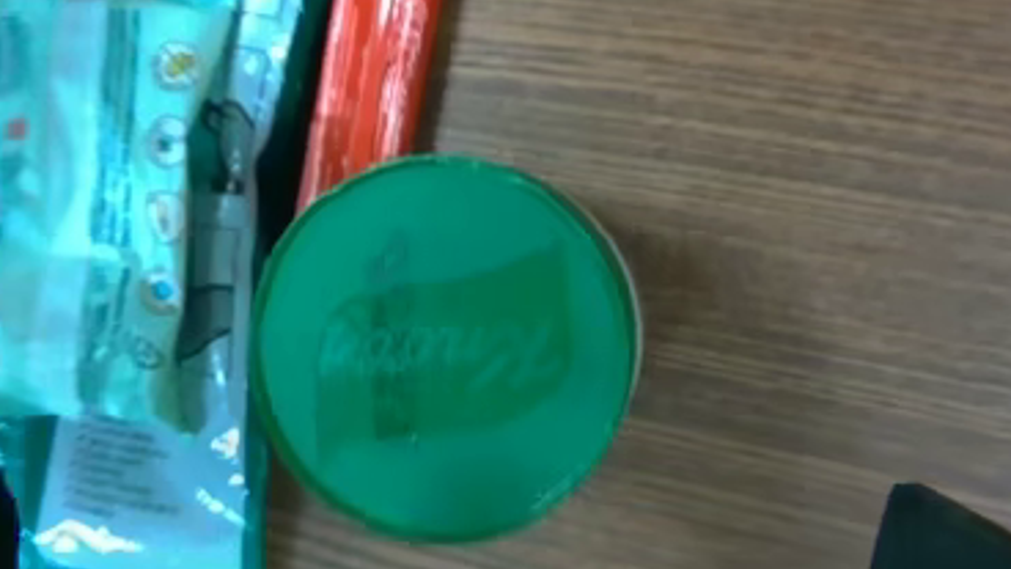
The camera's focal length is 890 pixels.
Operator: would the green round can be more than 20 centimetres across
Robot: no
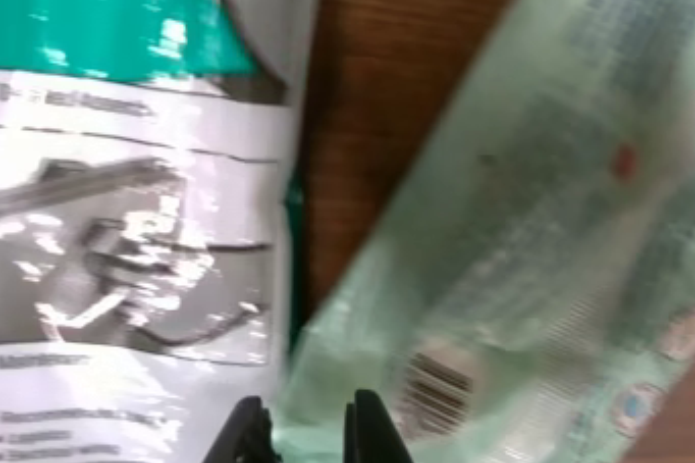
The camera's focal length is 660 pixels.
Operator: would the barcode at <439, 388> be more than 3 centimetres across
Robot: no
